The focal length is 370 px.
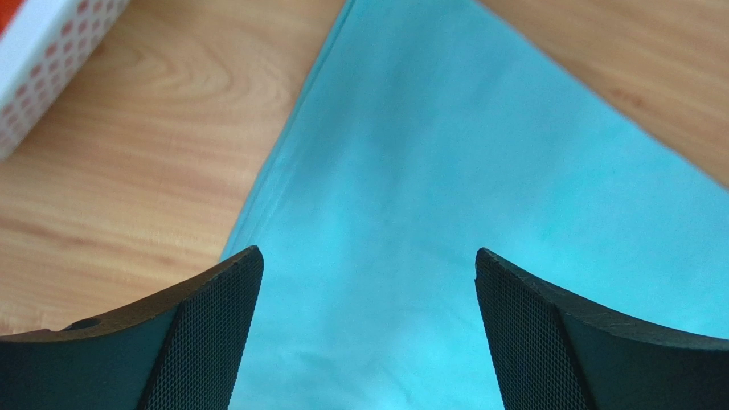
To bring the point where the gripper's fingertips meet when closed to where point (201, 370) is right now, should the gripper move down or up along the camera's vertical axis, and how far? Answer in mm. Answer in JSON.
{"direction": "down", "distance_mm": 23}

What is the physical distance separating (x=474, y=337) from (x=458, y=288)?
4.9 centimetres

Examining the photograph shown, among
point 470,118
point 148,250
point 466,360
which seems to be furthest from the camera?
point 466,360

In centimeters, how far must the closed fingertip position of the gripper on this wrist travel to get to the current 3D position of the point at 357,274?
11.2

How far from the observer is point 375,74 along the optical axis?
0.21 m

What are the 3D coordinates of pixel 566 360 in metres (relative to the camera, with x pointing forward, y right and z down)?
(0.079, 0.042, 0.033)

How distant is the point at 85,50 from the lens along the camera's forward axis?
0.18 meters

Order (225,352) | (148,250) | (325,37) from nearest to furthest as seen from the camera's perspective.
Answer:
(225,352) → (325,37) → (148,250)

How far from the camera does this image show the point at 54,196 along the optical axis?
0.737 ft

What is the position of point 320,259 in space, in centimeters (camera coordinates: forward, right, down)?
(25.2, -3.3, 3.5)

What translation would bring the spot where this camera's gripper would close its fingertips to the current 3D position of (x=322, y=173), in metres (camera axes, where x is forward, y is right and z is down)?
(0.080, -0.029, -0.041)

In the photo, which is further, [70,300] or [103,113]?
[70,300]

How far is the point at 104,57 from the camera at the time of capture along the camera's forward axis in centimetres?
19.8

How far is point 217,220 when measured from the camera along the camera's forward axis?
0.24 metres

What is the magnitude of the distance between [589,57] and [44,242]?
1.164ft

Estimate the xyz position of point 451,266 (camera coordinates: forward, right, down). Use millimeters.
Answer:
(259, 57, 40)

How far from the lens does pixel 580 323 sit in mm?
76

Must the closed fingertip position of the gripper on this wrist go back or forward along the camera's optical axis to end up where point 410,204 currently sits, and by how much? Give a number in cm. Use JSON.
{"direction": "forward", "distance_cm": 9.1}

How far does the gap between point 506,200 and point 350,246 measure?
108 millimetres

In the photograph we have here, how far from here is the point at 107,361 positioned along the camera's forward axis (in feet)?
0.20

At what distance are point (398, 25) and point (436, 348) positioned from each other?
22.8 cm

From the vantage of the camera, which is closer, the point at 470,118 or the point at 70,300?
the point at 470,118

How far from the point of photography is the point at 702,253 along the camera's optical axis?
0.27 m

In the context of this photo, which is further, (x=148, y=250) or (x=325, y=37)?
(x=148, y=250)

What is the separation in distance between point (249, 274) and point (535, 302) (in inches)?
3.67

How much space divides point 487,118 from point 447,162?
3.5 cm

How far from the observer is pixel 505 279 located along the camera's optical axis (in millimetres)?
114
